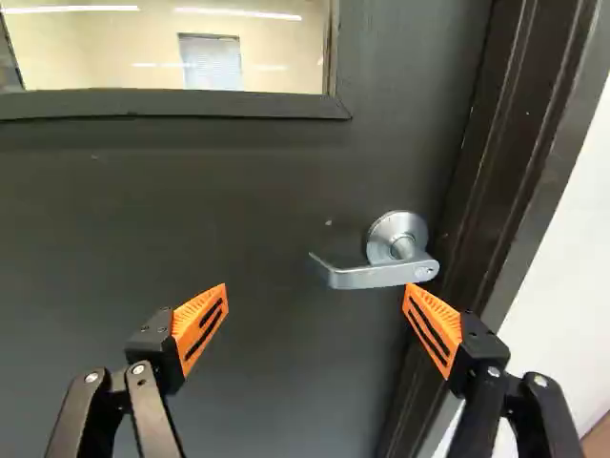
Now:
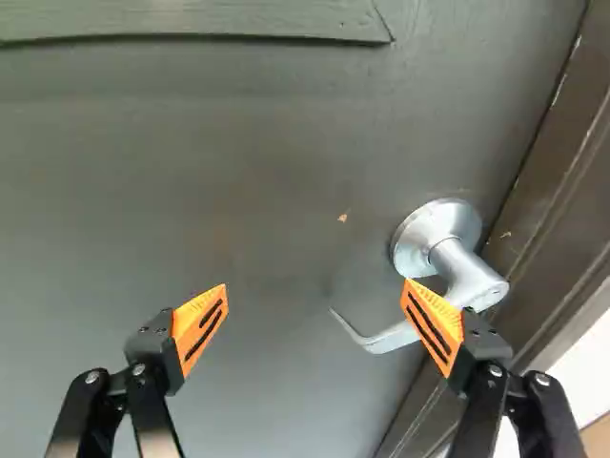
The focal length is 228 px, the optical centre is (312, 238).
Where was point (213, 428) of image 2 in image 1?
[222, 416]
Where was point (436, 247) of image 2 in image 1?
[395, 243]
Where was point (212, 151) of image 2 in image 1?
[245, 178]
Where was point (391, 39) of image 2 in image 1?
[351, 117]
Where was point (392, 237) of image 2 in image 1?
[364, 236]
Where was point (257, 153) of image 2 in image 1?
[272, 179]
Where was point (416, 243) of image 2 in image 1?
[381, 240]
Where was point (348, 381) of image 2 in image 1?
[340, 370]
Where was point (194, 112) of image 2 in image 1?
[237, 156]
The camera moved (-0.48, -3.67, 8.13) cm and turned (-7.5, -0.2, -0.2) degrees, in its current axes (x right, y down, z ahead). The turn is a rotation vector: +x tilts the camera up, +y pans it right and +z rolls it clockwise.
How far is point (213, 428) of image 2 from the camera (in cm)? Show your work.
Match in image 1: (222, 416)
Lens distortion: small
Without the rotation = (222, 416) rotated by (7.5, 0.2, 0.2) degrees = (230, 372)
Parallax in y = 372 − 428 = -56 px
Pixels from centre = 372 − 238 = 134 px
Depth = (focal length × move down − pixels from centre × move ahead) ÷ parallax = (228 × (-3.67) − 134 × 8.13) ÷ (-56) = (-836.76 − 1089.42) ÷ (-56) = -1926.18 ÷ (-56) = 34.4 cm
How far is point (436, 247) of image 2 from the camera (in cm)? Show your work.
Match in image 1: (395, 243)
Lens distortion: small
Without the rotation = (395, 243) rotated by (7.5, 0.2, 0.2) degrees = (396, 213)
Parallax in x = 396 − 436 = -40 px
Pixels from centre = 396 − 312 = 84 px
Depth = (focal length × move right − pixels from centre × move ahead) ÷ parallax = (228 × (-0.48) − 84 × 8.13) ÷ (-40) = (-109.44 − 682.92) ÷ (-40) = -792.36 ÷ (-40) = 19.8 cm
